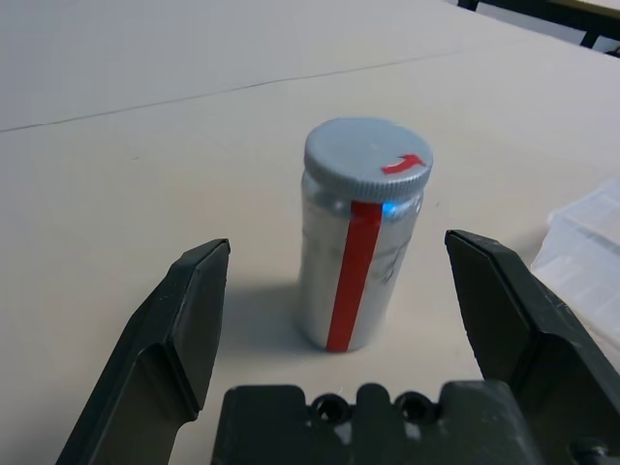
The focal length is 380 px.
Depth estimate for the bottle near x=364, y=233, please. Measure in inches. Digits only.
6
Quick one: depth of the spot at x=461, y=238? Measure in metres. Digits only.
0.11
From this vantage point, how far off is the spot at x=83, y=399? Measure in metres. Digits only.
0.18
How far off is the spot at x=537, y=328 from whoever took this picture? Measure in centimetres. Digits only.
8
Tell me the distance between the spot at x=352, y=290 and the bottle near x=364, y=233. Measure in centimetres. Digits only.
3
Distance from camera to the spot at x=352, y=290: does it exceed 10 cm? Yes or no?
yes
